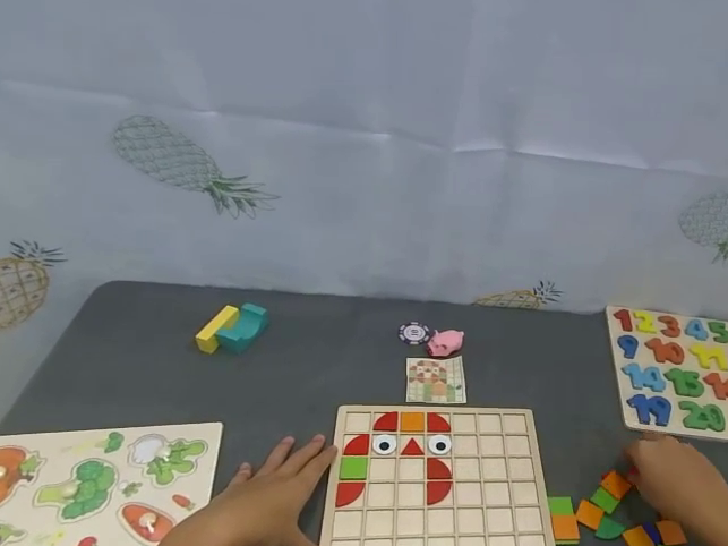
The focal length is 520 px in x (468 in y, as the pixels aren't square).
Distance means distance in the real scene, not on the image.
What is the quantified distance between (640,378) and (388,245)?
374 mm

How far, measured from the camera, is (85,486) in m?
0.535

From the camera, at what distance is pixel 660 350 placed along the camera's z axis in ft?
2.116

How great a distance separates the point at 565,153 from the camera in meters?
0.537

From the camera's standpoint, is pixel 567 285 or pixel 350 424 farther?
pixel 567 285

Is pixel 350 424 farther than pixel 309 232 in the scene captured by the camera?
No

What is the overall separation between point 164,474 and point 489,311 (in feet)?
1.447

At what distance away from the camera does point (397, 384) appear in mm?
619

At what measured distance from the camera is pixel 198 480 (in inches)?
21.02

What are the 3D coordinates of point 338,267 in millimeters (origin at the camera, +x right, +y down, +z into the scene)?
(-31, -7, 701)

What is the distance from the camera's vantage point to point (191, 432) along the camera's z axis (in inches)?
22.67

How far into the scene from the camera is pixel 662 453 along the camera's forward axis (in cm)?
43.1

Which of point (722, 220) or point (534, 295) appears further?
point (534, 295)

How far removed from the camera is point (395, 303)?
0.759 m

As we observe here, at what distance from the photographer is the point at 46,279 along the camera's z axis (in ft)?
2.415

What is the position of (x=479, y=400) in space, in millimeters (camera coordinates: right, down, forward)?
(135, 168, 597)

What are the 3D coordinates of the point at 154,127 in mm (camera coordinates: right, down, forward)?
(-193, -152, 568)

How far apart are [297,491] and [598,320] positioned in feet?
1.587

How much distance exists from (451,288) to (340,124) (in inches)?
11.75

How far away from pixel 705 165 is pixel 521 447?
408mm

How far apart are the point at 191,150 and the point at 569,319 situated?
51.6 centimetres
